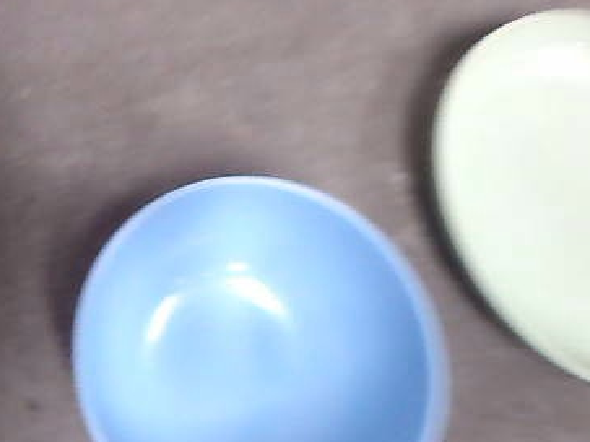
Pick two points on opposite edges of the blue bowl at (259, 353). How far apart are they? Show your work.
Physical span ~ 14.0 cm
Opposite edges: (73, 369), (446, 369)
Span in the image = 446 - 73 = 373 px
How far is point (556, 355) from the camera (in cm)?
33.2
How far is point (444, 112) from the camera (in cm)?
34.5
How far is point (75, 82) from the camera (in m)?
0.33
